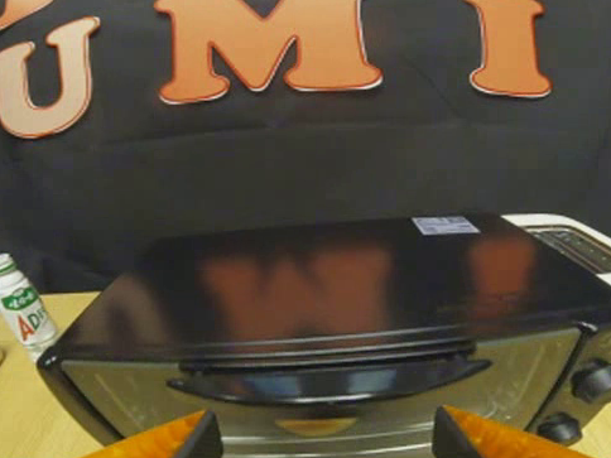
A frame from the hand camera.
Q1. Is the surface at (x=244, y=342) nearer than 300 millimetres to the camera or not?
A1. yes

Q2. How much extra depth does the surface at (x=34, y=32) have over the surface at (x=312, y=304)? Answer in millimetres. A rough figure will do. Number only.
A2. 390

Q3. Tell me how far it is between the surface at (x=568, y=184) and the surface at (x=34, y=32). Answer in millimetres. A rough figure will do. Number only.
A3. 1222

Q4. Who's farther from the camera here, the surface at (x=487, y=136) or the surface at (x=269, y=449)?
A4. surface at (x=487, y=136)

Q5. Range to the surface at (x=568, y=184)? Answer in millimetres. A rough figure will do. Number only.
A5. 763

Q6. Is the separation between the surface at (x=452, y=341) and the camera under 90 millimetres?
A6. no

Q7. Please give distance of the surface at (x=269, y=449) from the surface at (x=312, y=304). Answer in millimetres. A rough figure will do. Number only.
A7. 123

